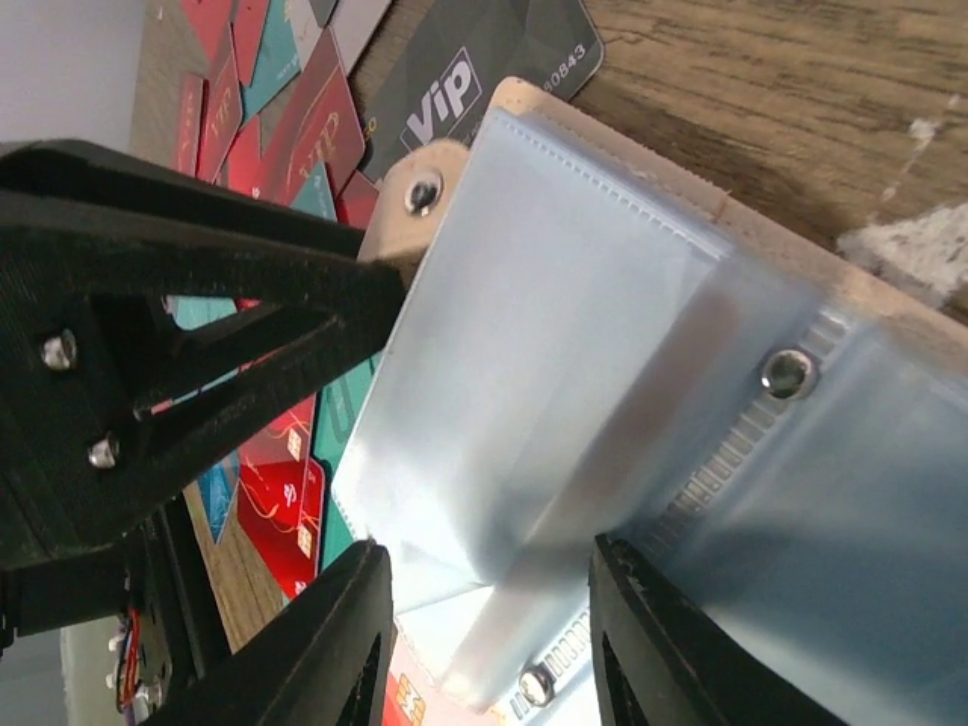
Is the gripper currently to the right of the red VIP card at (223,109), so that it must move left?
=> yep
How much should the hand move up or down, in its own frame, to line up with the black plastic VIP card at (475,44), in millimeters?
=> Move 80mm up.
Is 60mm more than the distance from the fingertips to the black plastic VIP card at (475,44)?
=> nope
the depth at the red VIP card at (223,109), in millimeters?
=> Looks like 268mm.
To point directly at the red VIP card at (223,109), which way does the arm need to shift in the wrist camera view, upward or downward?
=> In the picture, up.
